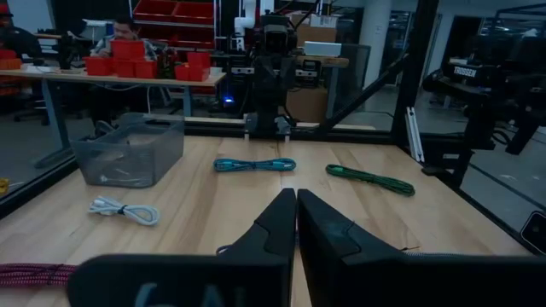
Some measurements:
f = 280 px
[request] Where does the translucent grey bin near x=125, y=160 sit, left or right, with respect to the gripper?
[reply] Left.
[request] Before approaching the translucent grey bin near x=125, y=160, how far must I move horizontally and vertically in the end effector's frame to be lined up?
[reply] Left by 10.2 in / down by 4.2 in.
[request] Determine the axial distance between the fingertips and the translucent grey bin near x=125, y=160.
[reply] 12.9 in.
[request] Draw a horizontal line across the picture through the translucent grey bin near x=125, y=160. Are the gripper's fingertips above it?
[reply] No.
